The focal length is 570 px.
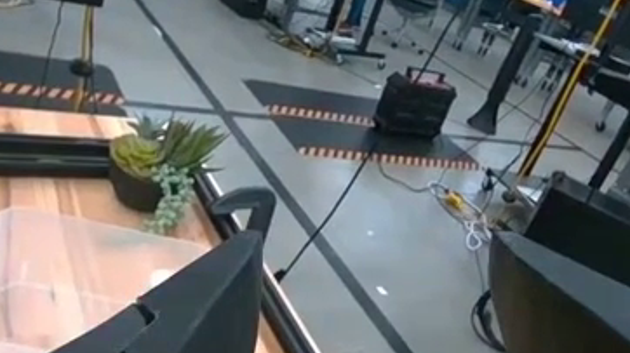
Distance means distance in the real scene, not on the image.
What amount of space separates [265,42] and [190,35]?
0.721m

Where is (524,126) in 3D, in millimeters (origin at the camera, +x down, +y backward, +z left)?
(-445, -4928, -1843)

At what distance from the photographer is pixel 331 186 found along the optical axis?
9.423 feet

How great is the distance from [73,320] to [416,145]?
11.106 feet

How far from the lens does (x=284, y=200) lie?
2.603 meters

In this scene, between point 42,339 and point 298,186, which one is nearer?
point 42,339

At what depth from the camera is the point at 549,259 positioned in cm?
9.0

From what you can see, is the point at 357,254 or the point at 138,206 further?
the point at 357,254

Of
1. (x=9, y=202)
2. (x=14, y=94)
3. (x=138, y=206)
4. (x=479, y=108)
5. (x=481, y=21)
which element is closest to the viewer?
(x=9, y=202)

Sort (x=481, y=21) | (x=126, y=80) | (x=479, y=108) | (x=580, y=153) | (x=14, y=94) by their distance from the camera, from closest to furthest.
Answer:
(x=14, y=94) < (x=126, y=80) < (x=580, y=153) < (x=479, y=108) < (x=481, y=21)

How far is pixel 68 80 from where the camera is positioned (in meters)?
2.940

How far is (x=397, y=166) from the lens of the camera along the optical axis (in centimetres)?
338.6

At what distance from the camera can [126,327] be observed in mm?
68

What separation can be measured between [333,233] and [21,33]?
7.206 ft

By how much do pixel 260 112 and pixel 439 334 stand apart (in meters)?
1.795

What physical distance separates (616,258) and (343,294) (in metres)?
1.061

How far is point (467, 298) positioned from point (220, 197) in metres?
1.891

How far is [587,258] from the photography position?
7.267 ft

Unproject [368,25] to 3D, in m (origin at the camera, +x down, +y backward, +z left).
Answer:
(-1.322, -4.900, -0.463)

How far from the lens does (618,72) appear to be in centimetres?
265.9

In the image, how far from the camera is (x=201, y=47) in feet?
13.333

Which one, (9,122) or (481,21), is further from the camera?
(481,21)

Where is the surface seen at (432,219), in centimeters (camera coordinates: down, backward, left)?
(22.2, -292.7, -60.6)
